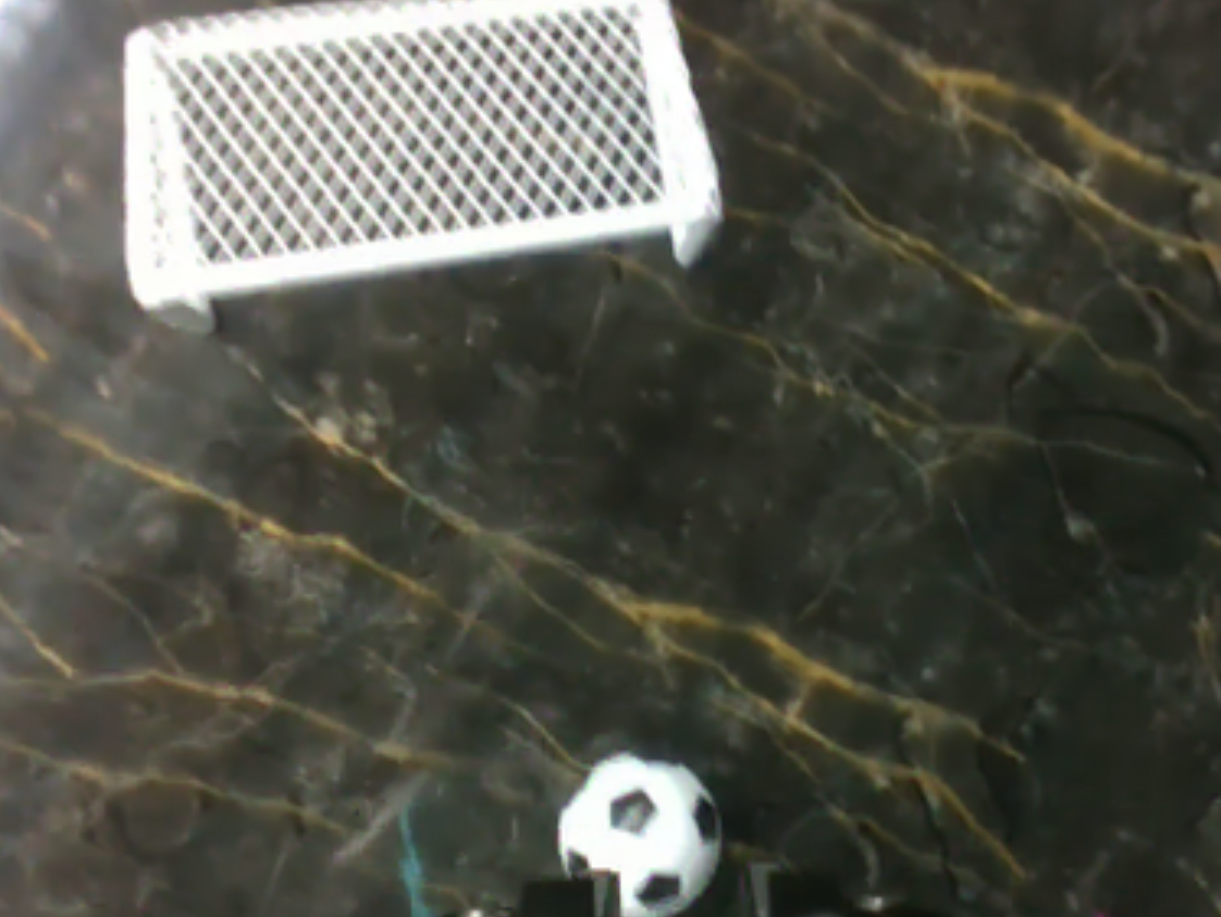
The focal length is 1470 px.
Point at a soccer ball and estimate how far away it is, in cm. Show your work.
Location: (638, 817)
Edges: (585, 784), (704, 886)
Size in the image = √((704 - 585)² + (886 - 784)²) = 157 px
Real size ≈ 3.4 cm
Depth = focal length × real size / size in the image = 1470 × 3.4 / 157 = 31.8 cm
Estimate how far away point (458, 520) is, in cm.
34.0
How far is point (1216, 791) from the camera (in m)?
0.36
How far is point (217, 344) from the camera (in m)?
0.33
